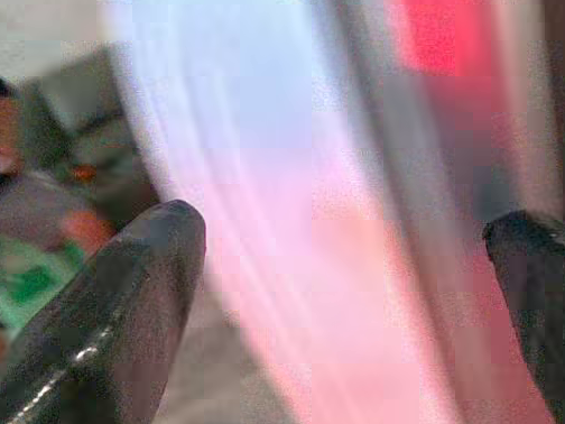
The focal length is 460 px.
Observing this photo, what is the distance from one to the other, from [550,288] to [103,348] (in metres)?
0.07

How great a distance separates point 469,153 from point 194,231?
0.06 meters

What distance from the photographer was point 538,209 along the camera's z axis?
9.5 cm

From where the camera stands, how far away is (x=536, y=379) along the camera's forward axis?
0.08 meters

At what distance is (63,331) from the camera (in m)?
0.06

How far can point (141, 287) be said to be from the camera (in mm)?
68

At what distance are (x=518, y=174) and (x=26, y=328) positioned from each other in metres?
0.09

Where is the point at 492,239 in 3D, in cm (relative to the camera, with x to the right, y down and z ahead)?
(4.7, 0.6, 9.9)

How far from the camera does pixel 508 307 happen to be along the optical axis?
0.293ft

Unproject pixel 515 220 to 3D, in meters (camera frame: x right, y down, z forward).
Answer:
(0.049, 0.002, 0.093)

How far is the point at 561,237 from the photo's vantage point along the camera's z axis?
2.96 inches

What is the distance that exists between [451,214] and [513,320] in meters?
0.03

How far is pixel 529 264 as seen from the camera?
82 mm

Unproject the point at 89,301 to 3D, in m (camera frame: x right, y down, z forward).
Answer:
(-0.026, 0.012, 0.063)

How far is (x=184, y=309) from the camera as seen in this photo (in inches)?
3.55

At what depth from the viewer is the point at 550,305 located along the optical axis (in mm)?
75
